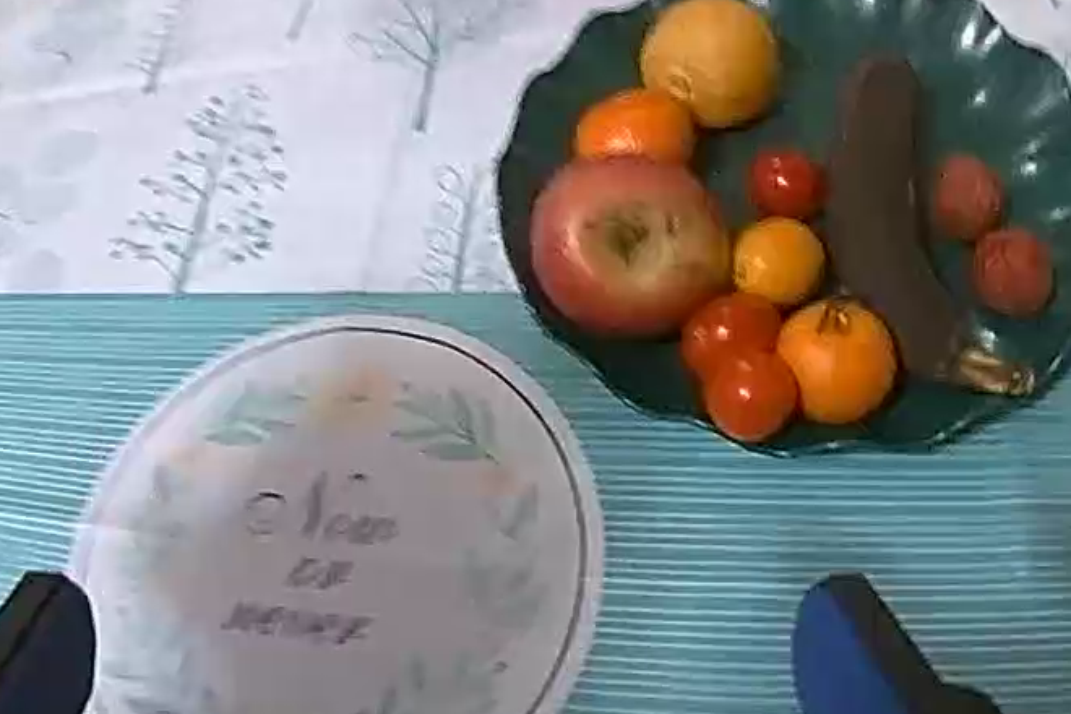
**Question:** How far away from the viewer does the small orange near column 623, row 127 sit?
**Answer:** 36.6 centimeters.

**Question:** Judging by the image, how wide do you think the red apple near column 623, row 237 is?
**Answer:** 6.6 centimeters.

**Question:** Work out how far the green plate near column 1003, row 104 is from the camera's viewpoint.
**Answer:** 35.8 centimeters.

